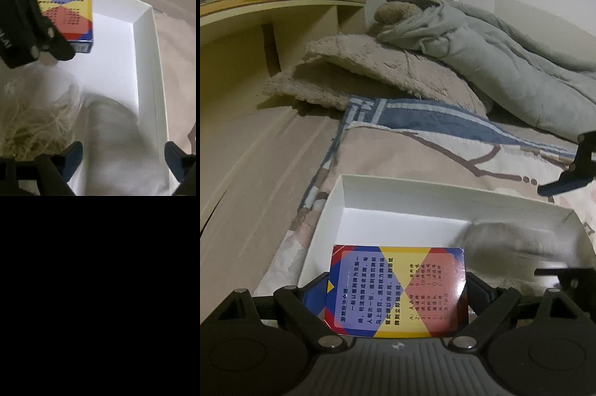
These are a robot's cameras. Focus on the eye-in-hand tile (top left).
(1) Length of the straight line joining the spot at column 49, row 177 and the white box at column 147, row 61 (inches)? Answer in JSON.
Solution: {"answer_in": 8.7}
(2) camera to the white box at column 147, row 61 distance pls
[inches] Answer in JSON.
Solution: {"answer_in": 10.2}
(3) I'd like to know how much farther the spot at column 120, row 97 is than the spot at column 2, row 36 from where the camera is. [inches] Answer in JSON.
Solution: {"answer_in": 6.5}
(4) Can you measure the spot at column 146, row 98 to the spot at column 50, row 87 (inches)? Answer in JSON.
Solution: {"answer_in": 4.9}
(5) At what distance from the camera does the spot at column 50, row 87 appear (inches)? Answer in JSON.
Solution: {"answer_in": 8.3}
